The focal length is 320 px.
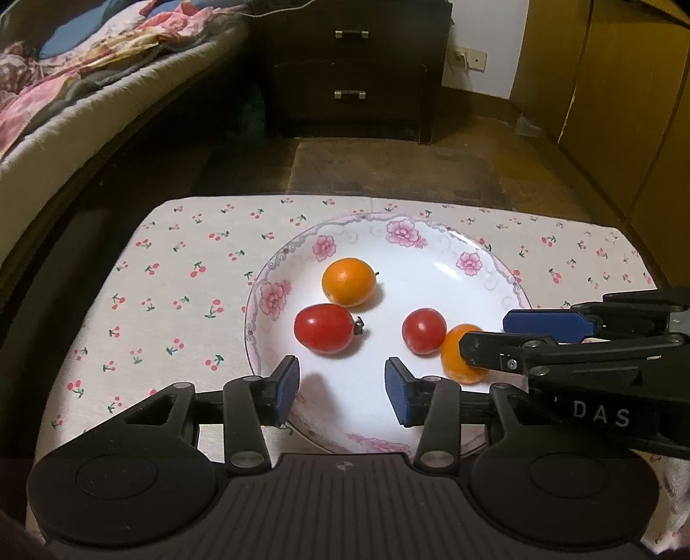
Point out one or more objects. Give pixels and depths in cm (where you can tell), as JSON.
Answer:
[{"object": "white floral plate", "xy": [495, 275], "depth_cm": 21.8}, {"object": "round tomato", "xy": [423, 330], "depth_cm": 19.0}, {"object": "dark drawer cabinet", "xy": [349, 64], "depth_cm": 76.2}, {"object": "oval tomato", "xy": [324, 328], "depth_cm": 18.7}, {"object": "bed", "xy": [86, 86]}, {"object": "cherry-print cloth", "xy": [172, 275], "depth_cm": 24.6}]

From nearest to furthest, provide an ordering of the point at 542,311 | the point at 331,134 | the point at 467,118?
the point at 542,311
the point at 331,134
the point at 467,118

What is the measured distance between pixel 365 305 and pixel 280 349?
7.0 cm

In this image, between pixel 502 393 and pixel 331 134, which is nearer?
pixel 502 393

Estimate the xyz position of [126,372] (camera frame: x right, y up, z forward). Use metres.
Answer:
(-0.155, -0.059, 0.187)

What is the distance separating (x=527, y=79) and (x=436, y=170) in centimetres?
108.4

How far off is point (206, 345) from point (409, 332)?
137 millimetres

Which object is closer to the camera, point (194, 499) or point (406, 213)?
point (194, 499)

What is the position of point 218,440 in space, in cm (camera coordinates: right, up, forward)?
(-7.5, -9.0, 16.6)

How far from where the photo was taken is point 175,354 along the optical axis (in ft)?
0.66

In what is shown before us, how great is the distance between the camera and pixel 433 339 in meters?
0.19

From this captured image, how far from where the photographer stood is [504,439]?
6.3 cm

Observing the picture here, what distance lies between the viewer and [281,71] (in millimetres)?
774

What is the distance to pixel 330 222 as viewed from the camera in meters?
0.24

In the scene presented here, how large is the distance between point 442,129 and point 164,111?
100.5 centimetres

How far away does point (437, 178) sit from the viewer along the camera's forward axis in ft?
1.23

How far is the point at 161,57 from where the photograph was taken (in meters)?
0.35

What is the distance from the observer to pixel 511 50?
36.61 inches
